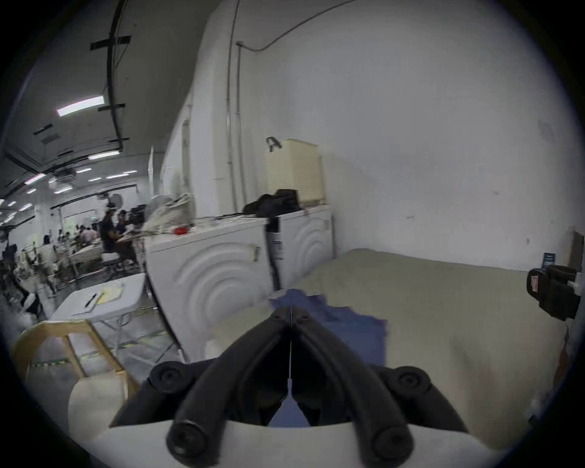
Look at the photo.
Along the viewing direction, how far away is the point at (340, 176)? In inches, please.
About 53.6 in.
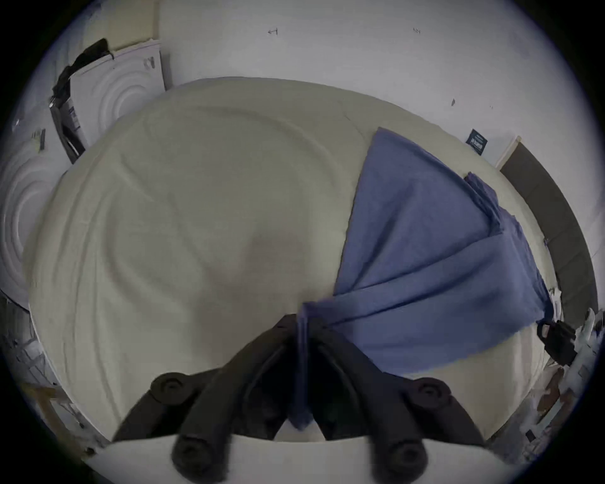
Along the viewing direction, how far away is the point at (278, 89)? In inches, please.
About 16.6 in.
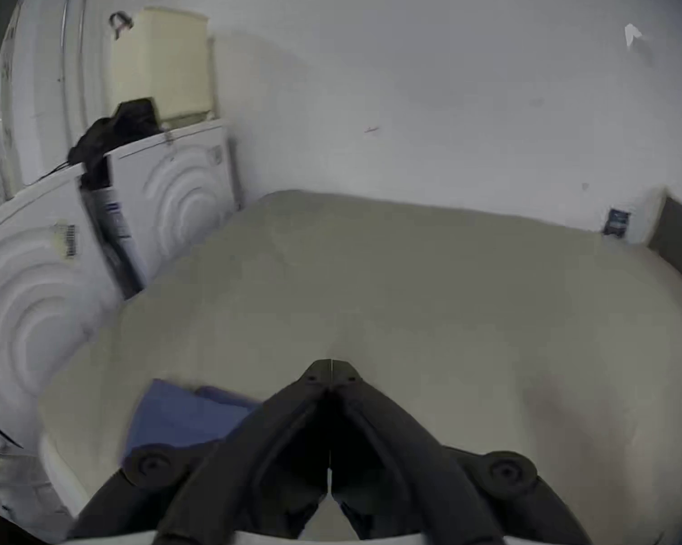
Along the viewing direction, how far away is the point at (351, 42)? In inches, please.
About 24.4 in.
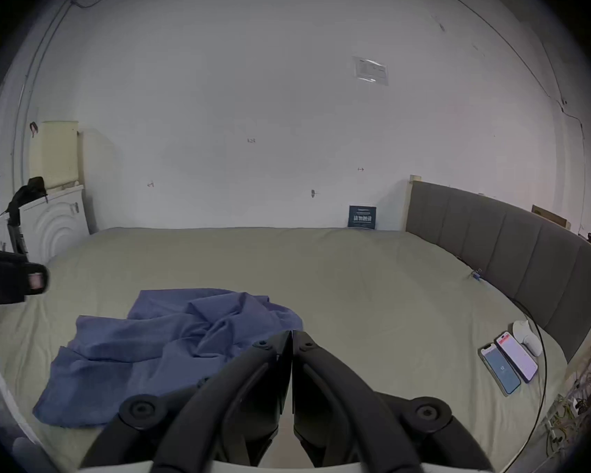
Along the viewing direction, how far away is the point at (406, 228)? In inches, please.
About 42.1 in.
